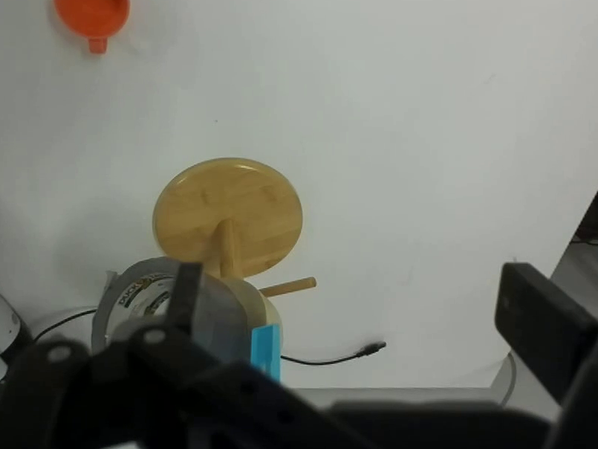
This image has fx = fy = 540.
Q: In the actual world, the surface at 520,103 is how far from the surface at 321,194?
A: 8.6 in
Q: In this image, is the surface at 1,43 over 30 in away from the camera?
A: No
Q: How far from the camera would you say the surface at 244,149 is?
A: 22.0 in
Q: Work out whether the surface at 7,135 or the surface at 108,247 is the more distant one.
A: The surface at 108,247
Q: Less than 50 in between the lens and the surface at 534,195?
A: Yes
